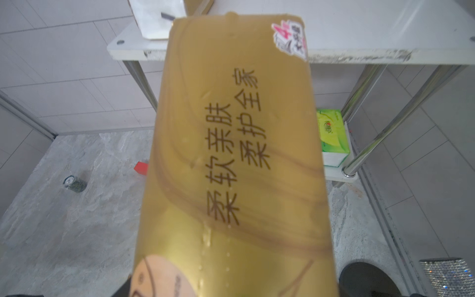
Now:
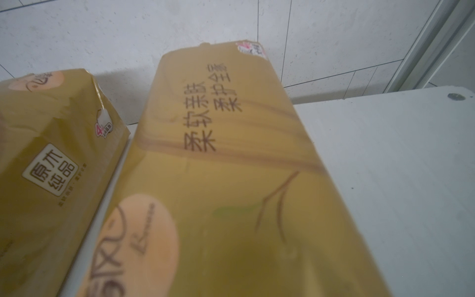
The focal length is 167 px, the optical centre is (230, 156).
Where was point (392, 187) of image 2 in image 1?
[356, 10]
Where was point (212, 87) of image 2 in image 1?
moved
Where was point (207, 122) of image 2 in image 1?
moved
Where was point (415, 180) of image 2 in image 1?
[370, 8]
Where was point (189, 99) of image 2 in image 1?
moved
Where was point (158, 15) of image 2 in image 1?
out of view
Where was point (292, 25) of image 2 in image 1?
out of view
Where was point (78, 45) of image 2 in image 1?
out of view
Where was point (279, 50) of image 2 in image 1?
out of view
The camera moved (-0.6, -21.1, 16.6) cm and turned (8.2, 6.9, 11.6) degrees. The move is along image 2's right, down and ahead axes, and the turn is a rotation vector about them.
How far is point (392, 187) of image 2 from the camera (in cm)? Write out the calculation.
Same point in image 1: (356, 10)
Lens distortion: small, but non-square pixels can throw off triangulation
Depth by eye ≈ 12.1 cm
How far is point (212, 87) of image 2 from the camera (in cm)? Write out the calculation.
Same point in image 1: it moved, so can't triangulate
Depth by eye ≈ 7.8 cm
